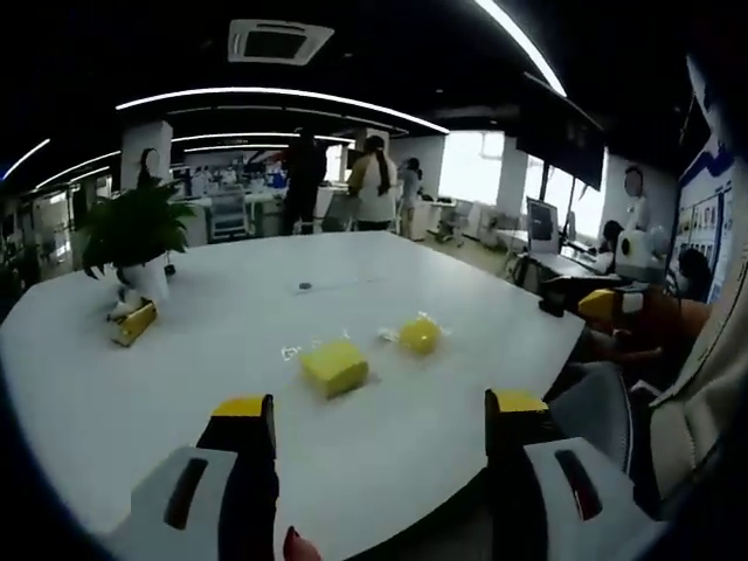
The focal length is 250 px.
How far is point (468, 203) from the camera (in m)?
4.56
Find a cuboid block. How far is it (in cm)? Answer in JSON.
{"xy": [333, 365], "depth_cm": 35.0}
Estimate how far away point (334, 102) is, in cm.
423.8
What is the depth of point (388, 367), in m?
0.41
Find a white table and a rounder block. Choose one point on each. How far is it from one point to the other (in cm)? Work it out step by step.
White table: pixel (177, 362), depth ~ 31.8 cm
Rounder block: pixel (421, 336), depth ~ 45.4 cm
Gap in the image plane ~ 44.7 cm
Depth gap = 45.4 - 31.8 = 13.6 cm
Straight-line distance = sqrt(gap in the image plane**2 + depth gap**2) = sqrt(44.7**2 + 13.6**2) = 46.7 cm
